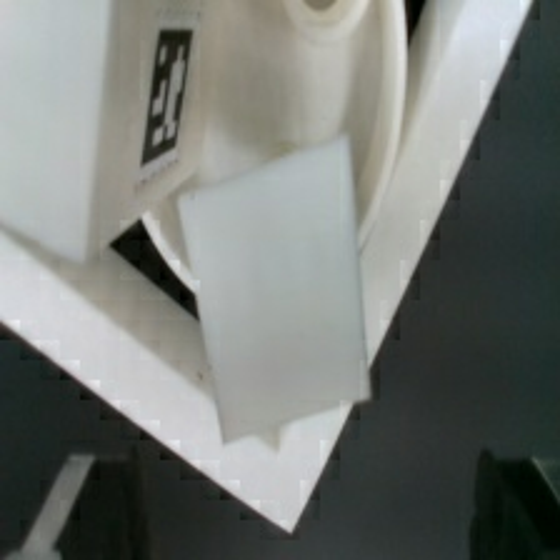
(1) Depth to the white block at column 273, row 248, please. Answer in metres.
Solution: It's roughly 0.081 m from the lens.
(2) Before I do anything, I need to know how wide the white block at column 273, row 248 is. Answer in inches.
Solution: About 1.3 in, judging by the image.
